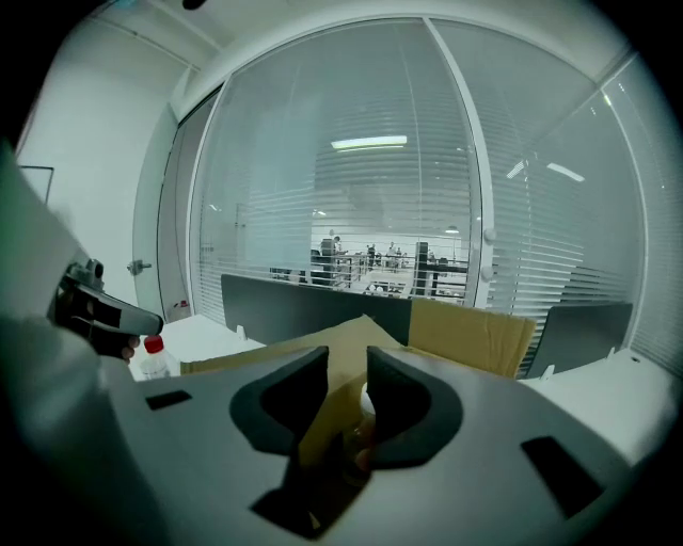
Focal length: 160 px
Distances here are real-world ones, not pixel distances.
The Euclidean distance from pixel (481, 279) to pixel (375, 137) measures 49.9 centimeters.
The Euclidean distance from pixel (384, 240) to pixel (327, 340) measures 32.1 centimeters.
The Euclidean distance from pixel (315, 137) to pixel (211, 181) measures 61.2 centimeters.
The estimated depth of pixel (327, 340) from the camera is 22.0 centimeters.
